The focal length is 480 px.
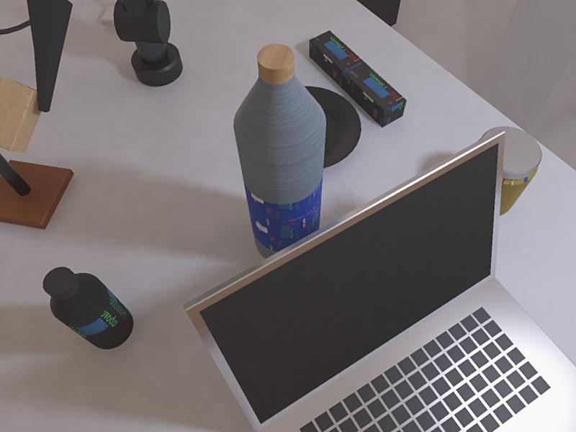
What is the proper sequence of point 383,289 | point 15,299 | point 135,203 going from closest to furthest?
1. point 383,289
2. point 15,299
3. point 135,203

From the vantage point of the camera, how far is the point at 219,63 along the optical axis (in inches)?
32.53

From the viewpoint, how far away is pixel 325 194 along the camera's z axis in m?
0.685

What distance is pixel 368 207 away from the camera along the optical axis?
0.430m

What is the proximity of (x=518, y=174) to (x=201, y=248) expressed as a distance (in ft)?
1.349

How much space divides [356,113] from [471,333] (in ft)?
1.191

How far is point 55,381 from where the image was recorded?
1.845ft

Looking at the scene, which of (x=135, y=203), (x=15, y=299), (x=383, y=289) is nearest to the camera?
(x=383, y=289)

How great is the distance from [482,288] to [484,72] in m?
1.696

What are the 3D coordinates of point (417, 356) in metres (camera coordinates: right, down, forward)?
(0.151, 0.164, 0.553)

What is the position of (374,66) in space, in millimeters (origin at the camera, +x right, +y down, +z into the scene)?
(147, -255, 813)

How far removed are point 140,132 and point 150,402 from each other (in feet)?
1.338

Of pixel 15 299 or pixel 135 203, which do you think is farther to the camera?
pixel 135 203

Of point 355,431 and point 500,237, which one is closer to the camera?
point 355,431

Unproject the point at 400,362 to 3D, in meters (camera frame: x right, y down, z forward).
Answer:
(0.130, 0.169, 0.551)

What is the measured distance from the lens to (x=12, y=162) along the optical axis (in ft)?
2.330

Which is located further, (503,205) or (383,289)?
(503,205)

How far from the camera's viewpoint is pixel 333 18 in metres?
0.879

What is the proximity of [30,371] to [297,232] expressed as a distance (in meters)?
0.359

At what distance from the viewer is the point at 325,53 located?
77.9 centimetres

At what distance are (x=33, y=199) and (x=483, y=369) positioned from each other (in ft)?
2.072

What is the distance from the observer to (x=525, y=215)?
659 mm

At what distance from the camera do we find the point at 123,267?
25.00 inches
